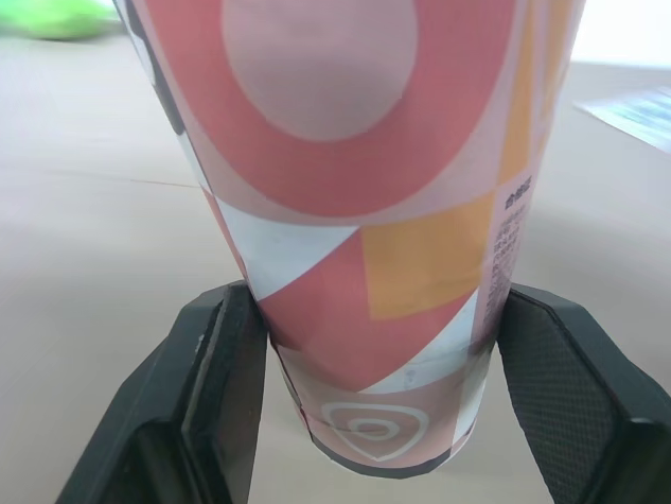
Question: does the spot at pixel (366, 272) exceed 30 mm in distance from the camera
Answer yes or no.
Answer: Yes

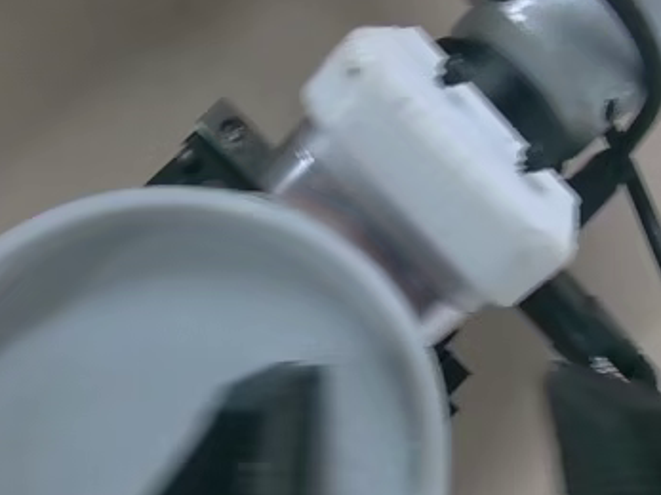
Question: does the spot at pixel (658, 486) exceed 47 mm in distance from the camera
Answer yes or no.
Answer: Yes

